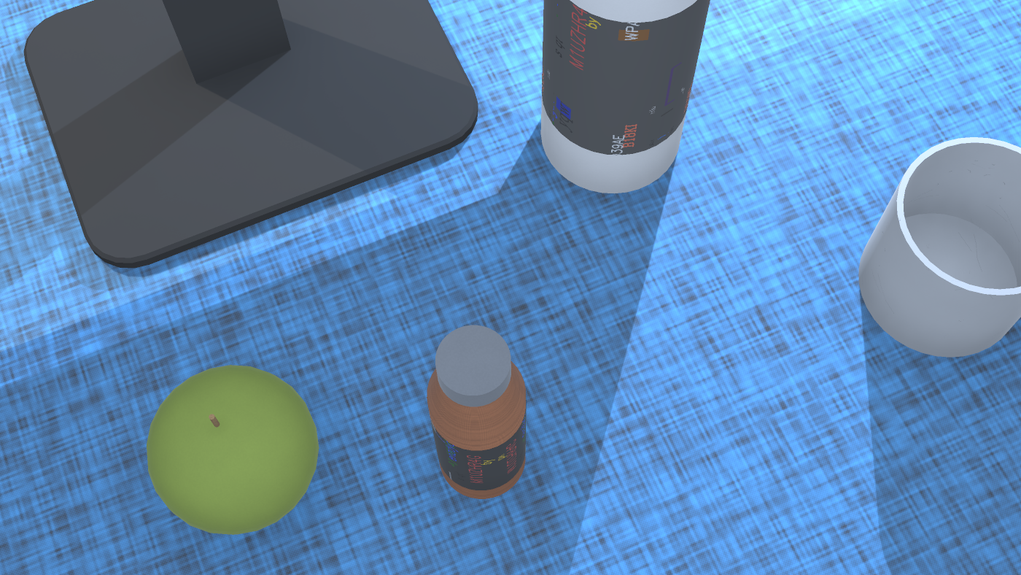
The bottle at (478,413) appears at a camera distance of 20.5 inches.
From where the picture was taken, the surface at (436,406) is about 21.0 inches away.
The distance from the camera to the surface at (679,339) is 25.6 inches.
From where the picture was taken, the surface at (419,416) is about 25.0 inches away.
The nearer to the camera, of the surface at (953,318) and the surface at (535,13), is the surface at (953,318).
In camera coordinates, the surface at (111,325) has a depth of 25.8 inches.
